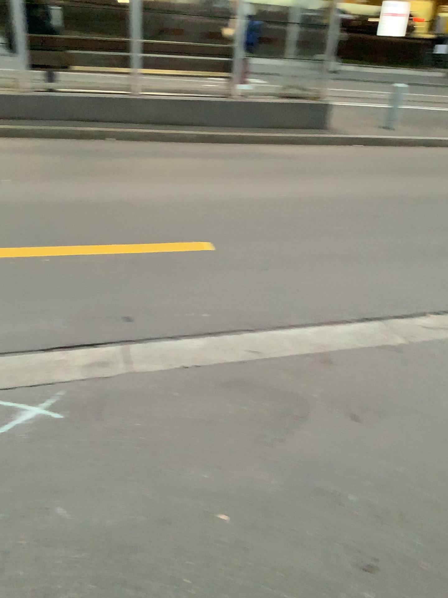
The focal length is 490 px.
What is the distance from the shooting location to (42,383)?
211cm

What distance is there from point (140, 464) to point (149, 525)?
9.8 inches

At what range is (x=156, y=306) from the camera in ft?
9.67

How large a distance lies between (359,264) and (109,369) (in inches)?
86.4

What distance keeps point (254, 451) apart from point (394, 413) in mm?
666

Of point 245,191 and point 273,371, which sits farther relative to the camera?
point 245,191

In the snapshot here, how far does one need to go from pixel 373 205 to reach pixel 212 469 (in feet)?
12.6

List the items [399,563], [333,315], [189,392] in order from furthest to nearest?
[333,315] > [189,392] > [399,563]

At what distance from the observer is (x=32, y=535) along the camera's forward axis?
1.47m

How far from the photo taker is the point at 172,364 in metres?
2.31

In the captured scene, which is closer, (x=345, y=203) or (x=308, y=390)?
(x=308, y=390)

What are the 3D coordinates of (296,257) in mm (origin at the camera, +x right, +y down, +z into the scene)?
(554, -268, 3740)

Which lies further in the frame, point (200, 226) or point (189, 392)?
point (200, 226)

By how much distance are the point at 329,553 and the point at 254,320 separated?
1534mm

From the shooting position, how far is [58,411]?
1.95 m

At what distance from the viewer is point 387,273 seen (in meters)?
3.57

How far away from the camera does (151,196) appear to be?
4.61 metres

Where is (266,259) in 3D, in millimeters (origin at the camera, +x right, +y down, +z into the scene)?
(317, -245, 3652)

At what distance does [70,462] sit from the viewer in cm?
172

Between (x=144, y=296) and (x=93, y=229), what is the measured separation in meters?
1.13

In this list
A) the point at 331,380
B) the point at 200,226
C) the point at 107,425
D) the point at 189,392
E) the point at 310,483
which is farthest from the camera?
the point at 200,226

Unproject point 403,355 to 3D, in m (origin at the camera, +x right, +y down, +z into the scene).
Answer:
(0.92, 0.32, 2.51)

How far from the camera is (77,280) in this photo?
316cm
